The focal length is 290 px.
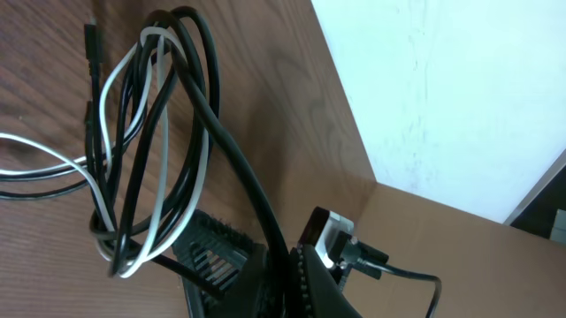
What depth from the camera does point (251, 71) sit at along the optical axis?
35.8 centimetres

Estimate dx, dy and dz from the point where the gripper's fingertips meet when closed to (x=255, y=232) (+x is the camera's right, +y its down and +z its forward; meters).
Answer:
(-0.049, 0.087, 0.377)

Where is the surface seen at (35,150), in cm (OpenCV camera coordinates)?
(-18.3, -0.7, 20.9)

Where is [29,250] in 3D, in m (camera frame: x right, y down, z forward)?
(-0.202, 0.072, 0.225)

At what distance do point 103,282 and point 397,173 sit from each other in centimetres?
73.2

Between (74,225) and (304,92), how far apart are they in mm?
347

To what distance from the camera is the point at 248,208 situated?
0.438m

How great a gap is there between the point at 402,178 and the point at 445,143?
27.9 centimetres

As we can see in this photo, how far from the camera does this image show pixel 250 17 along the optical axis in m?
0.330

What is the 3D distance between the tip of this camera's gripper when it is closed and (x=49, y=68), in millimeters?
220

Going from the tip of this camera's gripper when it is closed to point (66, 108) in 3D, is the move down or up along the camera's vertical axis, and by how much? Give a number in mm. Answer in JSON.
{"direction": "up", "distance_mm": 73}

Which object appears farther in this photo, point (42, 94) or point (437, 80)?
point (437, 80)

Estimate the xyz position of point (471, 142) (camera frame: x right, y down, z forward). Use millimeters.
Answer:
(339, -31, 518)

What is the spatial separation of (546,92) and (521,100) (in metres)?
0.030

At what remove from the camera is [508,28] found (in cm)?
30.9

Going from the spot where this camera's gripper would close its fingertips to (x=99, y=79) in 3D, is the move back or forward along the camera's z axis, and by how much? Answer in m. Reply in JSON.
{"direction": "forward", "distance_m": 0.128}

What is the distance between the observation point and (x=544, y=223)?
70.1 centimetres

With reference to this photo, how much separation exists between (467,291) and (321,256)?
73.0cm

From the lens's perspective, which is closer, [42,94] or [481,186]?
[42,94]

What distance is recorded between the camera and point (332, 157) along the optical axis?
24.81 inches

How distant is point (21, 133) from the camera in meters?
0.200

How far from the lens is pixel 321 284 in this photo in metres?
0.067

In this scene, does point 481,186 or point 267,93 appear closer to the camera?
point 267,93

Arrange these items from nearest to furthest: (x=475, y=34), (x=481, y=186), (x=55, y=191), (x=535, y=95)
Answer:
(x=55, y=191)
(x=475, y=34)
(x=535, y=95)
(x=481, y=186)

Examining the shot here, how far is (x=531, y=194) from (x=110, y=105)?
0.731 meters

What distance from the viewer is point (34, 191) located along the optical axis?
0.216 m

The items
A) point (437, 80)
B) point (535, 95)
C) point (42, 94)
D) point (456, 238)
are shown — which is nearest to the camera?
point (42, 94)
